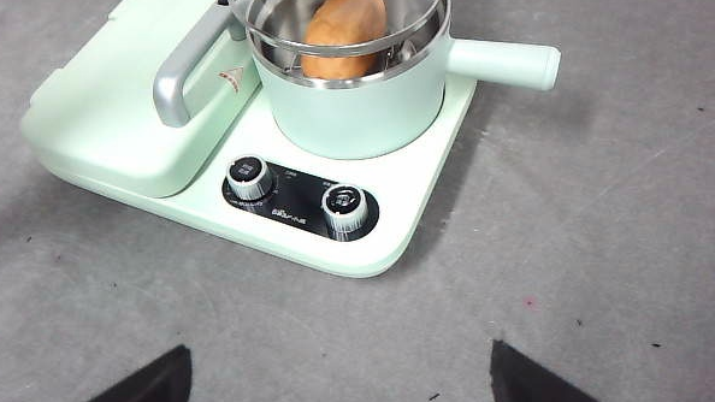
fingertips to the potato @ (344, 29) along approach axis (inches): 13.2
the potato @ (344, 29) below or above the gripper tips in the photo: above
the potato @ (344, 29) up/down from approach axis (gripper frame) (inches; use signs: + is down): -2.6
